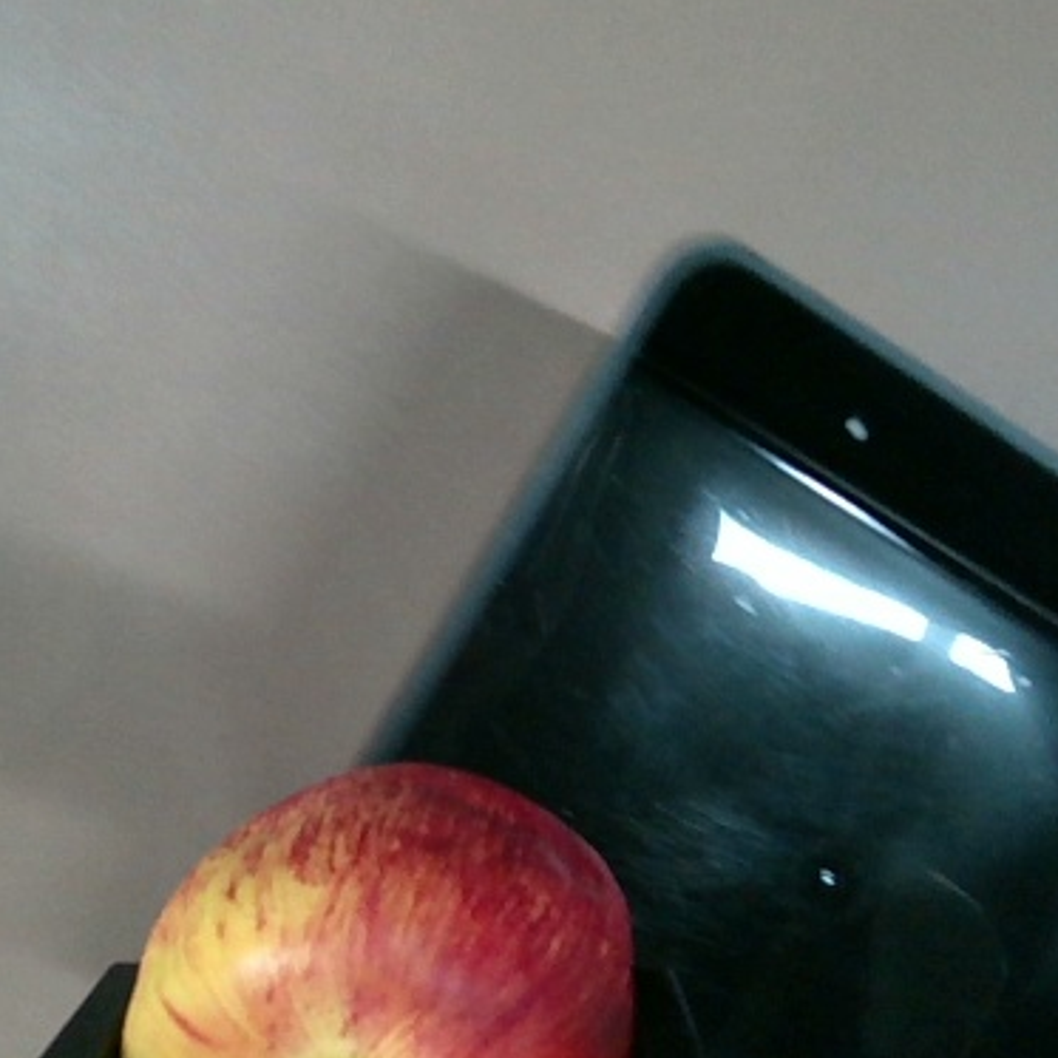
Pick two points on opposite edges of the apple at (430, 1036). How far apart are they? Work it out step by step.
Real span ≈ 6.3 cm
Edges: (123, 1036), (631, 1036)
Span in pixels = 631 − 123 = 508 px
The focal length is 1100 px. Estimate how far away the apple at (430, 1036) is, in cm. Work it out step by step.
Distance = focal length × real span ÷ span in pixels = 1100 × 6.3 ÷ 508 = 13.6 cm
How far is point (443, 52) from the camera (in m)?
0.31
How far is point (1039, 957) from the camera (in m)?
0.36
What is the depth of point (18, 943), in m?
0.35
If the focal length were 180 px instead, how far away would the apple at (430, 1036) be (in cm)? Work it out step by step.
Distance = focal length × real span ÷ span in pixels = 180 × 6.3 ÷ 508 = 2.2 cm
